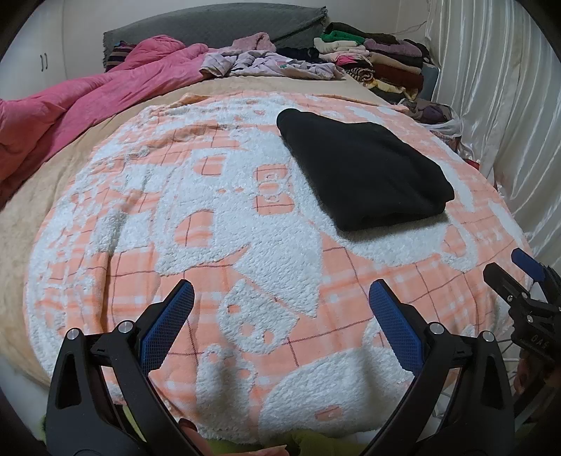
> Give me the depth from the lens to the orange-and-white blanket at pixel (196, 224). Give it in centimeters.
That's 22.4 centimeters.
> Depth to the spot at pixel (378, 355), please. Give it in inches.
Looks like 5.8 inches.
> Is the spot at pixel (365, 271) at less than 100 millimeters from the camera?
no
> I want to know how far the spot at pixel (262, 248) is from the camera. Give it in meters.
Looks like 0.207 meters.
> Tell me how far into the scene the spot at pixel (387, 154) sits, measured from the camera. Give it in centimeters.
It's 26.0 centimeters away.
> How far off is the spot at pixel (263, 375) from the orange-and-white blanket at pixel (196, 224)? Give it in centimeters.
Just about 16.5 centimeters.
